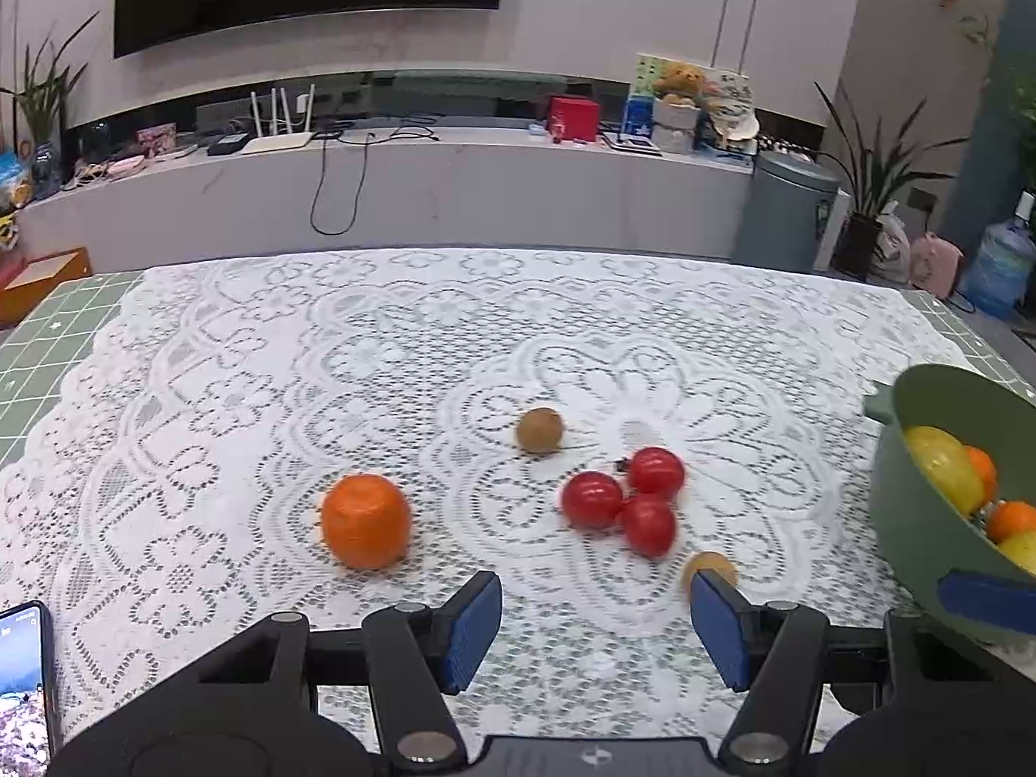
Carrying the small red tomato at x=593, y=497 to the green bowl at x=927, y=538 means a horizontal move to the right in the frame.
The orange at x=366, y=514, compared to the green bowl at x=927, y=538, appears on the left side in the image.
